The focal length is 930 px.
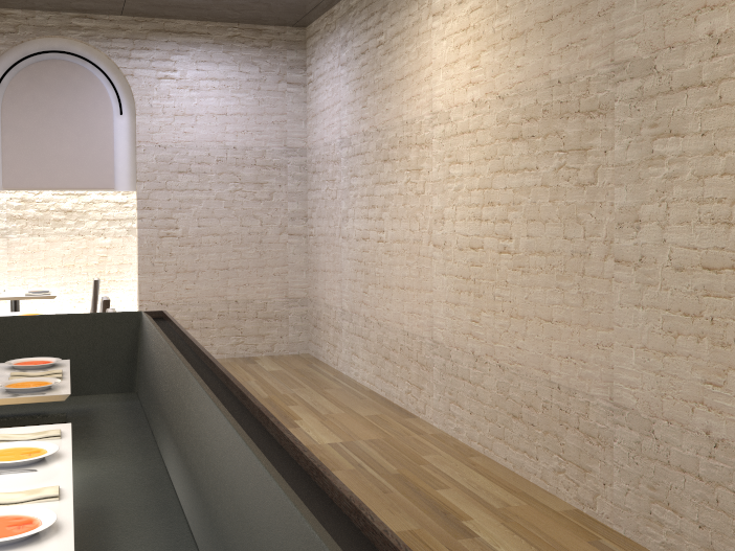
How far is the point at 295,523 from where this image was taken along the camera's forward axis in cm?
214

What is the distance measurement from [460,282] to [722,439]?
2.91 metres

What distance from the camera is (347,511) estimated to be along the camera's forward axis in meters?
2.30

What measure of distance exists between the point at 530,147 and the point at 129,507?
3.16 m

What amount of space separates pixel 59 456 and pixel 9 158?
23.9ft

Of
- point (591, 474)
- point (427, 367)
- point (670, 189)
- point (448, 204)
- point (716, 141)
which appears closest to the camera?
point (716, 141)

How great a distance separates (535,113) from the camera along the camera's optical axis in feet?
18.3

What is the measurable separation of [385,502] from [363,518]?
3.33m

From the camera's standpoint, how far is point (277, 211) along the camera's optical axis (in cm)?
1089

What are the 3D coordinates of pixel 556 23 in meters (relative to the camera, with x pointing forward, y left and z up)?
(5.30, -1.10, 1.46)

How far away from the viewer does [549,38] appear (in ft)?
17.7

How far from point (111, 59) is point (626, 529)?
7772 millimetres

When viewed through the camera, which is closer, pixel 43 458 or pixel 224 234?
pixel 43 458

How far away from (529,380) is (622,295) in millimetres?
1192

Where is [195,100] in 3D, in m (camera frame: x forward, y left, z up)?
(10.52, 1.95, 1.98)

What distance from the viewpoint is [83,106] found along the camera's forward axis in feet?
33.6

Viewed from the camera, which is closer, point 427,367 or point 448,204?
point 448,204

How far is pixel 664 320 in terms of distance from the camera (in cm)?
442

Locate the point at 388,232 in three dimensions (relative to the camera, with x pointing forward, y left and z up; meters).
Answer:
(8.22, -0.19, 0.38)

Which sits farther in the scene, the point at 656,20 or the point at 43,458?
the point at 656,20

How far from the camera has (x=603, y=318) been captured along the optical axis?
4.93 meters

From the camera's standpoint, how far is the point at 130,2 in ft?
31.4

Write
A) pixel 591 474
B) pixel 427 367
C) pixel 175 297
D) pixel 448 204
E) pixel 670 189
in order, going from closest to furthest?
1. pixel 670 189
2. pixel 591 474
3. pixel 448 204
4. pixel 427 367
5. pixel 175 297
